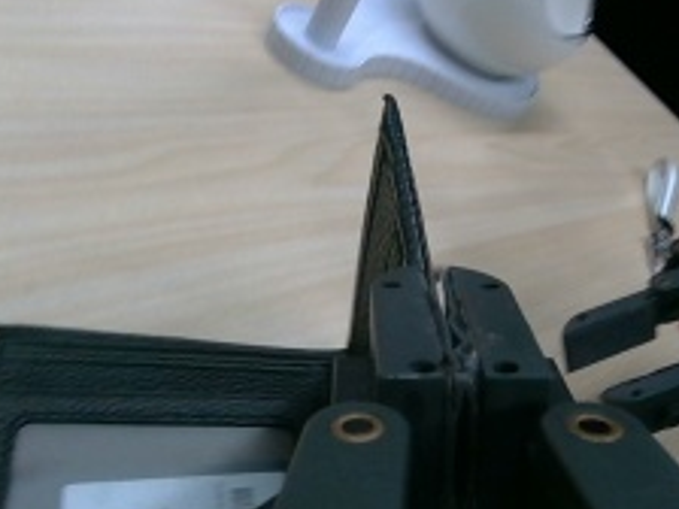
(1) How far away does the surface at [628, 355] sit from the point where this was shot? Roughly is fine.
Solution: 0.34 m or so.
(2) What's the distance from my viewpoint to the surface at [325, 162]? Roughly is fine.
Solution: Somewhere near 0.33 m.
(3) More than 0.08 m between the camera and the surface at [128, 489]?
Solution: Yes.
(4) how far between the surface at [80, 498] and the surface at [628, 355]
Roughly is fine.
Solution: It comes to 0.28 m.
(5) Camera distance of the surface at [80, 498]? Roughly is fine.
Solution: Roughly 0.18 m.
(6) which of the surface at [438, 425] and the surface at [16, 40] does the camera see from farther away
Solution: Probably the surface at [16, 40].
